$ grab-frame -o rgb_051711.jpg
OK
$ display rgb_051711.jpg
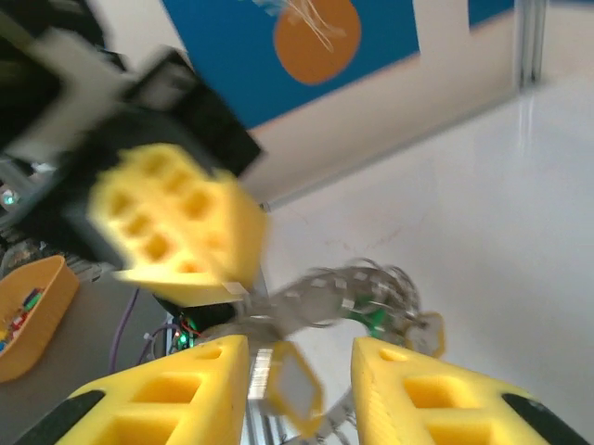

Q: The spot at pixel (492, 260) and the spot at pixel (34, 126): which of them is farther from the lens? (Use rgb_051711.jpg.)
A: The spot at pixel (492, 260).
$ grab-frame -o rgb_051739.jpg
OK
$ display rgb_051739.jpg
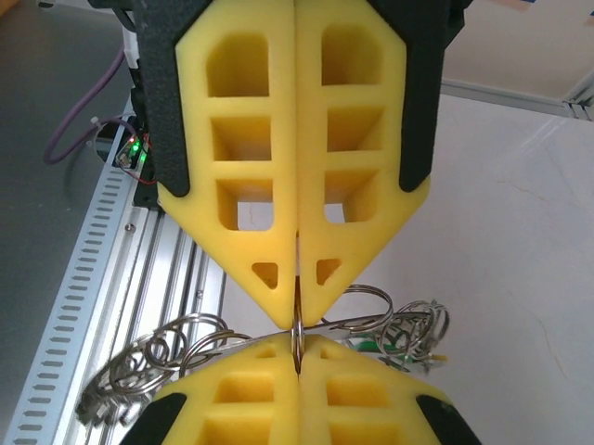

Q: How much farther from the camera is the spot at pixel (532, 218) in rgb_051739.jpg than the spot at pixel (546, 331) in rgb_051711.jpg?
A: 168 mm.
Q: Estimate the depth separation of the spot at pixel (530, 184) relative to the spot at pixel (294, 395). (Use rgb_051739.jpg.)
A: Approx. 523 mm.
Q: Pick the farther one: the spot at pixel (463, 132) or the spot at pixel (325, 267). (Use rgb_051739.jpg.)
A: The spot at pixel (463, 132).
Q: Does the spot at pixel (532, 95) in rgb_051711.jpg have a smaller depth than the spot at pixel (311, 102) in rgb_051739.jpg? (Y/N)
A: N.
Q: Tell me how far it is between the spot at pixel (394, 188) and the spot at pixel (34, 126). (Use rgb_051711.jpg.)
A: Approx. 579 mm.
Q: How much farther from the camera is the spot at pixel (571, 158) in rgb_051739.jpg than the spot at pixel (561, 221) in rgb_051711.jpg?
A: 156 mm.
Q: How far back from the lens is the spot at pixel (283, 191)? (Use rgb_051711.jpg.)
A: Approx. 818 mm.
